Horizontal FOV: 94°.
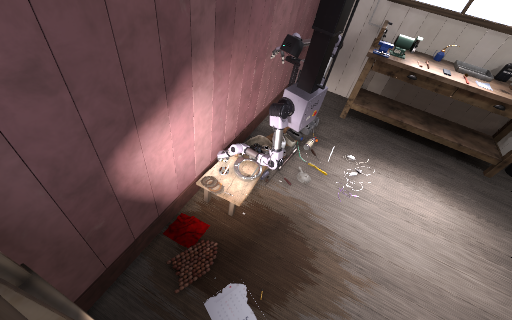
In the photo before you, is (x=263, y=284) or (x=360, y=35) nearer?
(x=263, y=284)

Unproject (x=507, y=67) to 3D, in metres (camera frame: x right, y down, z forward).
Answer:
(2.588, -0.952, 2.452)

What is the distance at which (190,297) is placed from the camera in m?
1.452

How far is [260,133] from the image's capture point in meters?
2.658

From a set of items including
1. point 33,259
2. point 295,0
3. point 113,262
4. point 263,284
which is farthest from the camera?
point 295,0

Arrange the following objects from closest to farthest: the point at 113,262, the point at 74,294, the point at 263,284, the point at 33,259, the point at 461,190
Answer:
the point at 33,259 < the point at 74,294 < the point at 113,262 < the point at 263,284 < the point at 461,190

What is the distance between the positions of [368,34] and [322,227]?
2.514 metres

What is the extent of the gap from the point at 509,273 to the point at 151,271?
2.747 meters

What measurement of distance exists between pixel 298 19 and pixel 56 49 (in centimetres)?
230.6

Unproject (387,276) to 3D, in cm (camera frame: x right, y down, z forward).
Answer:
(96.1, 85.2, 174.2)

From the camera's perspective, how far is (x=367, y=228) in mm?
2005

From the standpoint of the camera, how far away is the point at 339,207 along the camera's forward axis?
6.932ft

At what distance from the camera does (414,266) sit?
183.2 cm

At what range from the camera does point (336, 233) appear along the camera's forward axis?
75.77 inches

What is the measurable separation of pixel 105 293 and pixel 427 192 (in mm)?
2858

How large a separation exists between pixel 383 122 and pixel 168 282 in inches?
124.01

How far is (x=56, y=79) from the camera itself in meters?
0.700

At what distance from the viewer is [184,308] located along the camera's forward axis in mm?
1408

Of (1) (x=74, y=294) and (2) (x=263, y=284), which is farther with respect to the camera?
(2) (x=263, y=284)

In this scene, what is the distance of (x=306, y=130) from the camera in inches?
107.75

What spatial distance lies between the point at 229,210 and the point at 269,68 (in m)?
1.387

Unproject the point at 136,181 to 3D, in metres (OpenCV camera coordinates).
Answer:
(-0.620, 0.112, 1.237)

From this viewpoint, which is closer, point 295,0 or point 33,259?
point 33,259
